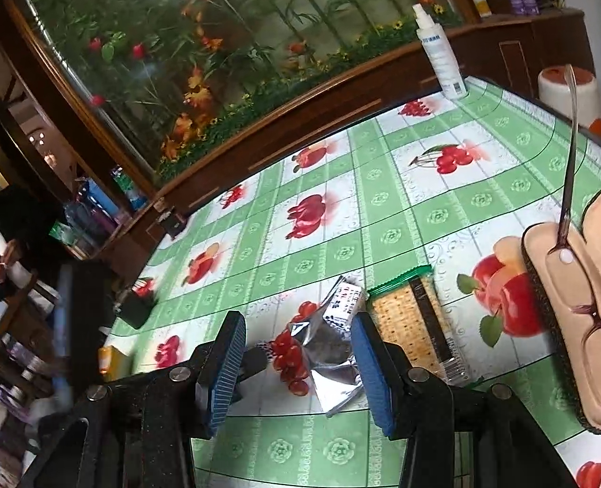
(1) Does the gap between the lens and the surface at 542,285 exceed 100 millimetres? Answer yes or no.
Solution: yes
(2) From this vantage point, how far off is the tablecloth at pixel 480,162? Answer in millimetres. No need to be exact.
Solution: Around 277 millimetres.
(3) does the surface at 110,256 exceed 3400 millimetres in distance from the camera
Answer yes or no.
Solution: no
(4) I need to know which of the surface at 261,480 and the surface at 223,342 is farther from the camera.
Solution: It's the surface at 261,480.
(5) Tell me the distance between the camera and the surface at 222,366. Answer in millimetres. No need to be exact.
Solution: It's about 83 millimetres away.
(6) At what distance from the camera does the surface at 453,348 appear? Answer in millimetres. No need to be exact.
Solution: Close to 156 millimetres.
